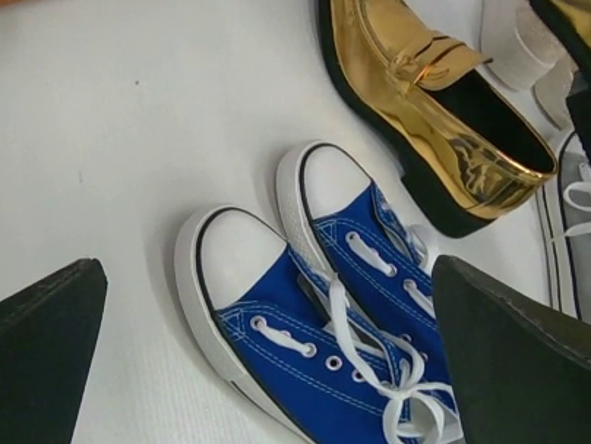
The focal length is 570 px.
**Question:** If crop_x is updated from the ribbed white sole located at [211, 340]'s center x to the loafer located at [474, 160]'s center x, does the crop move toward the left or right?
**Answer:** right

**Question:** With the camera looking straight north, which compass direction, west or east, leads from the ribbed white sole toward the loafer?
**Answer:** east

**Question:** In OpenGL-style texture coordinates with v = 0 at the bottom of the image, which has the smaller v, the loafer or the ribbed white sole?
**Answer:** the ribbed white sole

